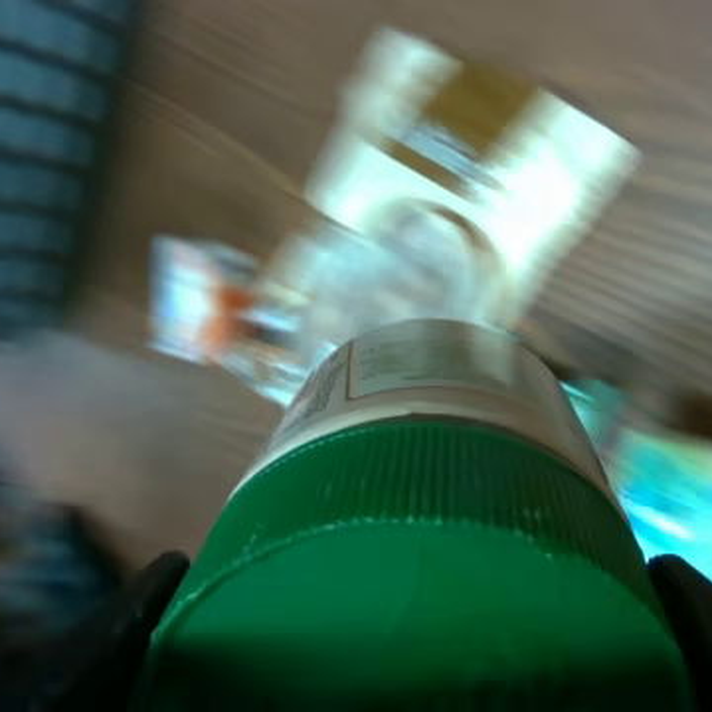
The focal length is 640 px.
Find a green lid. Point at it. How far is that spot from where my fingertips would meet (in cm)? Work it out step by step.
Where the fingertips would meet: pixel (436, 588), depth ≈ 9.5 cm
Green lid: pixel (418, 572), depth ≈ 7.2 cm
Forward = object depth − fingertip depth = 7.2 − 9.5 = -2.3 cm
Right of the fingertips ≈ -0.2 cm
Down from the fingertips ≈ -1.0 cm
Distance = √(forward² + right² + down²) = √((-2.3)² + (-0.2)² + (-1.0)²) = 2.5 cm
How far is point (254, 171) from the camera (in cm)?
43.4
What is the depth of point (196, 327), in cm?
40.5
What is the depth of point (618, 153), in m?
0.295
